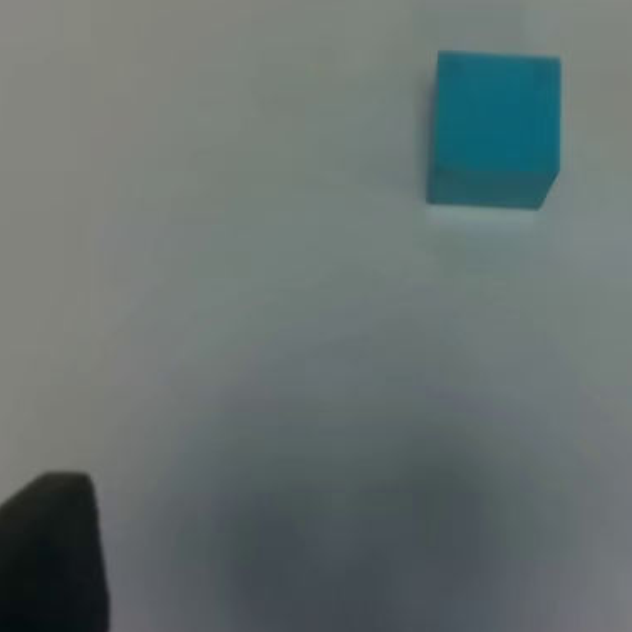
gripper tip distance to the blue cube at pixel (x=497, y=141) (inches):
8
